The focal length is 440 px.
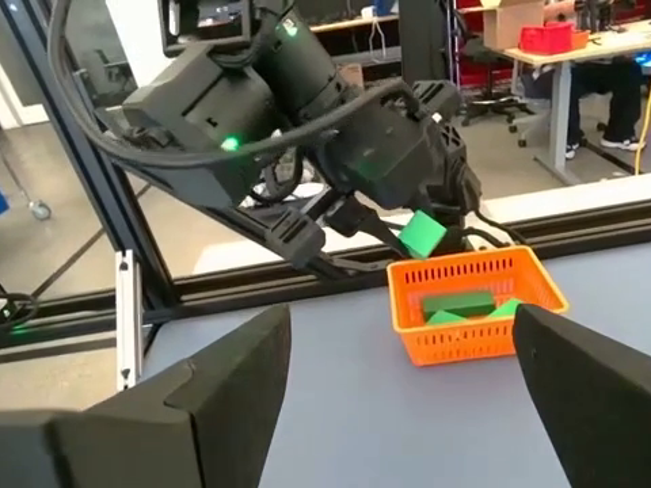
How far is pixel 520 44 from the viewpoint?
2254mm

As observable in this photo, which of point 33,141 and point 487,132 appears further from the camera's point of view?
point 33,141

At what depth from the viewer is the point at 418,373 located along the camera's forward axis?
40.0 centimetres

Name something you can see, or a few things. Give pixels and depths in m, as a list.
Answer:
- cube [425, 233]: 0.357 m

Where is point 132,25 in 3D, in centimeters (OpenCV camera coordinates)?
(-157.0, -179.1, 369.8)

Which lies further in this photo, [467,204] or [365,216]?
[467,204]

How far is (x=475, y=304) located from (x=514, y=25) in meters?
2.359

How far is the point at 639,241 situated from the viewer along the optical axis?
1.608 feet

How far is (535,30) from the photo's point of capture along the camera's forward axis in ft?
6.765

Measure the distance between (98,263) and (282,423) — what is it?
2602 millimetres

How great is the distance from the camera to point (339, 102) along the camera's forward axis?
28.4 cm

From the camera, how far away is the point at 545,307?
38.5cm

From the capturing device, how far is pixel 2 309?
1.946 ft

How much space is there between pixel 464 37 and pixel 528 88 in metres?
0.848

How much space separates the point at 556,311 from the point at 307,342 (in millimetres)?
249

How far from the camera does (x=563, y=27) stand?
1.958 m

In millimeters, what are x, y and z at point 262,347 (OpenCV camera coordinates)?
(-12, 19, 83)

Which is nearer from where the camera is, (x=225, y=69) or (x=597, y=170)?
(x=225, y=69)
